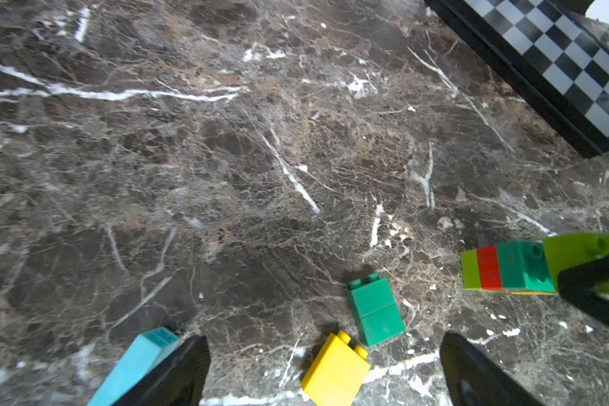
the small green brick at (468,256) approach depth from the fingertips (millimetres) = 109
the small green brick at (468,256) lateral offset from jaws (millimetres; positive means left) = -131
